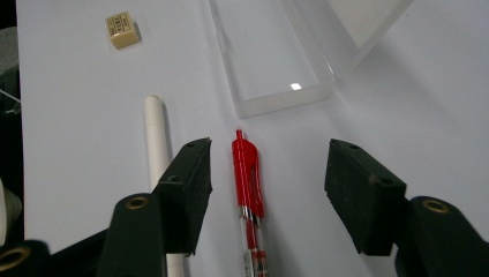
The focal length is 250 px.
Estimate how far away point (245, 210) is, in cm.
14.3
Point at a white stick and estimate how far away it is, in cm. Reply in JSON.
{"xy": [158, 158], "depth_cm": 16.5}
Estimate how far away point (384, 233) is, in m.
0.073
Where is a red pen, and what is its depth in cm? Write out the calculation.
Position in the image: (245, 152)
Opposite edges: (237, 204), (261, 202)
Size in pixels = sqrt((261 - 237)**2 + (204 - 202)**2) = 24 px
Actual size ~ 1.4 cm
Distance from the camera = focal length * actual size / size in pixels = 250 * 1.4 / 24 = 14.6 cm
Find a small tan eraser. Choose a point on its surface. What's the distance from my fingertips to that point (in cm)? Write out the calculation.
Where the fingertips would meet: pixel (264, 153), depth ~ 11.2 cm
Small tan eraser: pixel (122, 34), depth ~ 22.4 cm
Forward = object depth - fingertip depth = 22.4 - 11.2 = 11.2 cm
Right of the fingertips ~ -11.8 cm
Down from the fingertips ~ -10.0 cm
Total distance = sqrt(forward**2 + right**2 + down**2) = sqrt(11.2**2 + (-11.8)**2 + (-10.0)**2) = 19.1 cm
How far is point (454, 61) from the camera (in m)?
0.191
